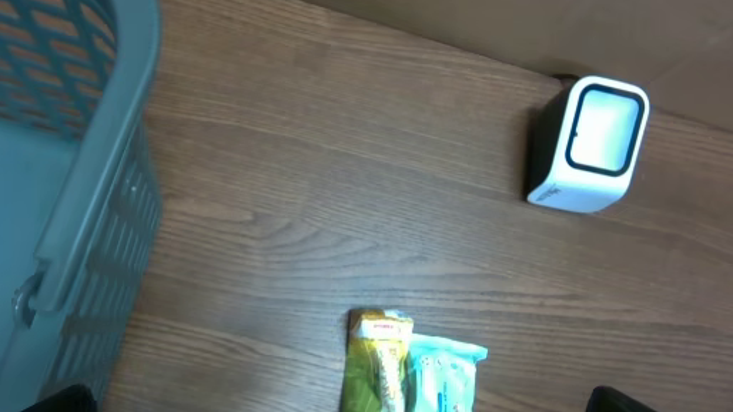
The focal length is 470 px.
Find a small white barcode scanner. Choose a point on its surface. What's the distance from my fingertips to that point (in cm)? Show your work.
Where the fingertips would meet: pixel (327, 411), depth ≈ 9.5 cm
Small white barcode scanner: pixel (589, 130), depth ≈ 46.3 cm
Ahead = object depth - fingertip depth = 46.3 - 9.5 = 36.8 cm
Right of the fingertips ≈ 26.0 cm
Down from the fingertips ≈ -15.2 cm
Total distance = √(ahead² + right² + down²) = √(36.8² + 26.0² + (-15.2)²) = 47.6 cm
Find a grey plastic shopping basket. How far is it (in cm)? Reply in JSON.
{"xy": [19, 204], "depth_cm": 42.3}
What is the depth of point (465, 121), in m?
0.526
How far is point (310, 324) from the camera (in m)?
0.462
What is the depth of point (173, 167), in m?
0.468
